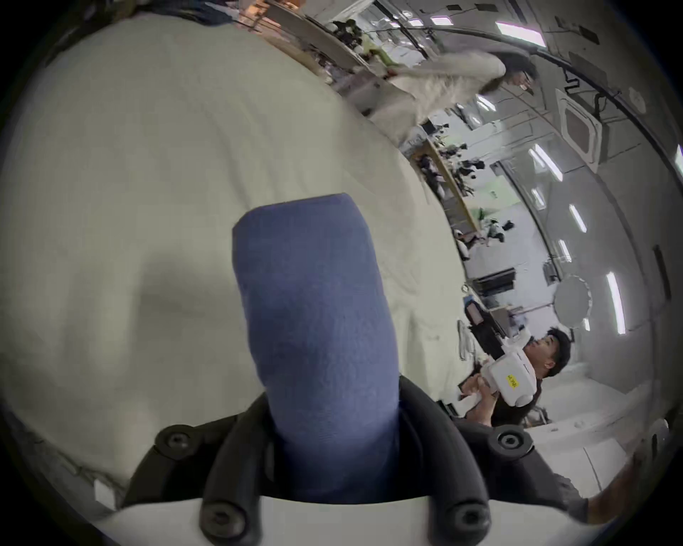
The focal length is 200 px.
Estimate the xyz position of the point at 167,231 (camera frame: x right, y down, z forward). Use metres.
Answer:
(-0.160, -0.038, 0.138)

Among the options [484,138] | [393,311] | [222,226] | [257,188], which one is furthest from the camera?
[484,138]

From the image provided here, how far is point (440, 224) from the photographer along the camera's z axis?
1023mm

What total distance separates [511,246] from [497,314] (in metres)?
2.12

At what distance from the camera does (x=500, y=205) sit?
384.0cm

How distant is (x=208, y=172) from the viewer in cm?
17.9

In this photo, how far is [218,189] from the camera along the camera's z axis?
0.610ft

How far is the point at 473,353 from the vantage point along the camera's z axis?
81.1 cm

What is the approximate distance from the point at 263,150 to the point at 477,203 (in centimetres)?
568.9

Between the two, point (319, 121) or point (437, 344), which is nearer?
point (319, 121)

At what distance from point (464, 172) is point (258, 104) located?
15.601ft

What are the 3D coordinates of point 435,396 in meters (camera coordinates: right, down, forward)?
(0.240, 0.317, 0.424)

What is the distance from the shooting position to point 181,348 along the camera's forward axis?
0.415ft

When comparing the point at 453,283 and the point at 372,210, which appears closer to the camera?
the point at 372,210

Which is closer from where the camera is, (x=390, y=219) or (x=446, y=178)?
(x=390, y=219)

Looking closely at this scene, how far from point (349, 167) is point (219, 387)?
46.7 centimetres

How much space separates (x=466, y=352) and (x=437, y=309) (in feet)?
1.23

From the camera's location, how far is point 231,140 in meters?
0.21

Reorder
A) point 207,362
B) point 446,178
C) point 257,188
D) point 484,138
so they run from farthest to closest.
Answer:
1. point 484,138
2. point 446,178
3. point 257,188
4. point 207,362

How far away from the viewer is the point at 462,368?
0.65 m

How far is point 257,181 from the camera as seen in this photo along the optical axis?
0.750ft

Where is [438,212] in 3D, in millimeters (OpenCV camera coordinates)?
(591, -376, 1111)

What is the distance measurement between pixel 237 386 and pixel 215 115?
0.34 meters
